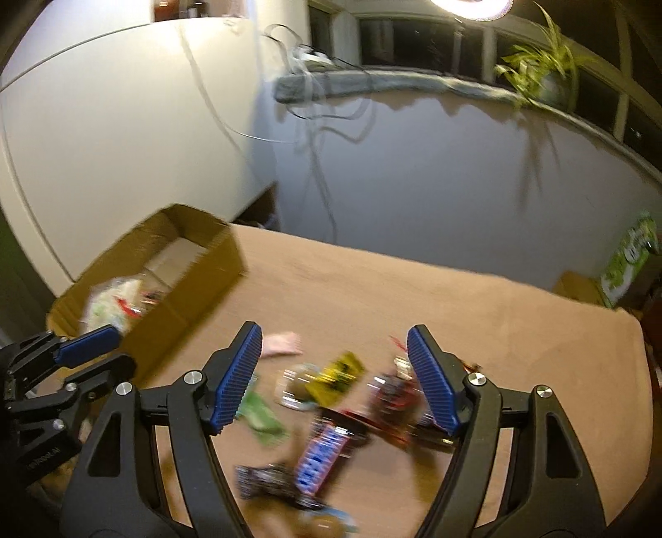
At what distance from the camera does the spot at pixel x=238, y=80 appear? roughly 18.9 inches
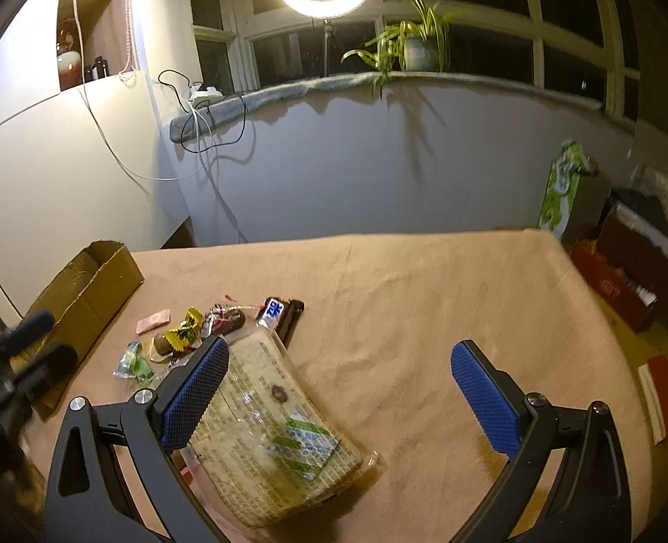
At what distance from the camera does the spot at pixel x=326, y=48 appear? roughly 22.4 inches
